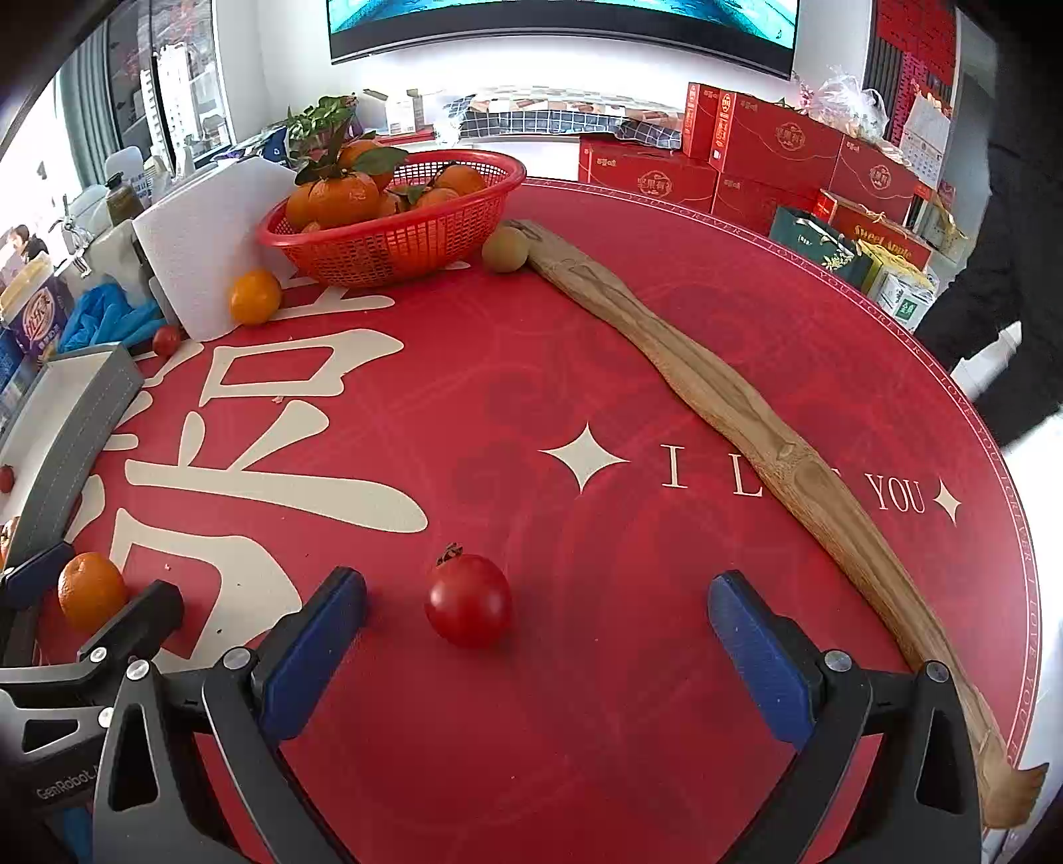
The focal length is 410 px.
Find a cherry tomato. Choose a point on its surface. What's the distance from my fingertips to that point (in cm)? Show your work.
Where the fingertips would meet: pixel (539, 567), depth ≈ 12.9 cm
Cherry tomato: pixel (470, 601), depth ≈ 9.2 cm
Forward = object depth - fingertip depth = 9.2 - 12.9 = -3.7 cm
Right of the fingertips ≈ -1.6 cm
Down from the fingertips ≈ -0.2 cm
Distance = √(forward² + right² + down²) = √((-3.7)² + (-1.6)² + (-0.2)²) = 4.0 cm
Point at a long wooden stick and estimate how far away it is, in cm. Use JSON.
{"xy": [721, 397], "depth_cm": 14.6}
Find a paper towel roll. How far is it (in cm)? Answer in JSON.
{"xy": [219, 256], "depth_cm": 16.2}
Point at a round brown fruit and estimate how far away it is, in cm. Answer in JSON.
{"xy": [503, 253], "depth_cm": 19.8}
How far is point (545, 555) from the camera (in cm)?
11.8
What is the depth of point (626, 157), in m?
0.948
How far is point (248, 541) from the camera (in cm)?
11.7
